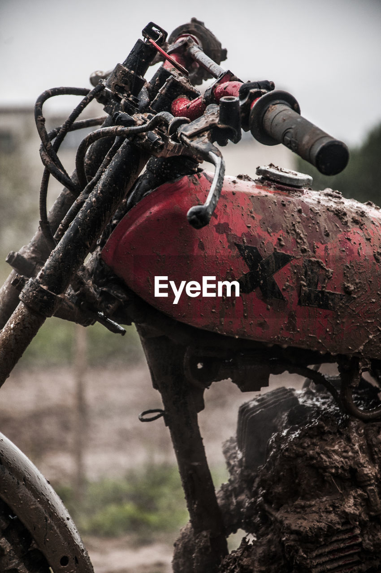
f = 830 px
Q: Is point x=12, y=339 more in the foreground than the fuel cap at x=284, y=176? Answer yes or no.
A: Yes.
Q: How far from the black handlebar grip at x=295, y=132 is the brake lever at x=209, y=151?
A: Around 3.4 inches, point to point.
Q: How far does the camera sit from the brake lever at x=209, y=151?
A: Close to 30.2 inches.
Q: The fuel cap at x=284, y=176 and point x=136, y=98: distance?
A: 8.3 inches
Q: What distance is the black handlebar grip at x=295, y=132 from the camera at?
A: Estimated at 28.6 inches.
Q: Distance of point x=136, y=98 from the lens?
A: 34.7 inches.
Q: Camera-to-point x=332, y=260 range?
A: It's roughly 37.3 inches from the lens.
